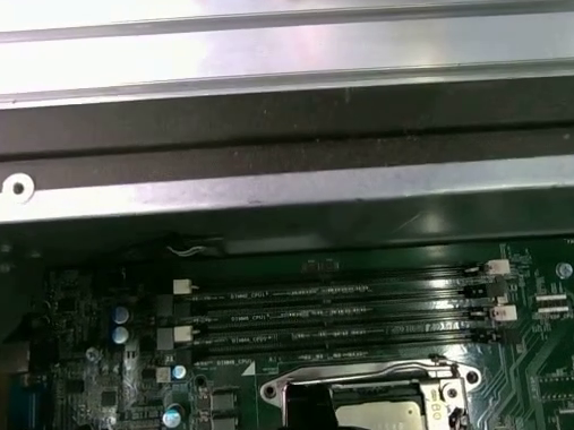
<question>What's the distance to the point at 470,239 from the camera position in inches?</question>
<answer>approximately 8.4 inches</answer>
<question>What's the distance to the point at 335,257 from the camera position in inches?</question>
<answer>approximately 8.5 inches</answer>
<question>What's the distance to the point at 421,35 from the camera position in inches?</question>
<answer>approximately 10.5 inches</answer>
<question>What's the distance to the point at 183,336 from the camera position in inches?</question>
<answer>approximately 7.5 inches</answer>
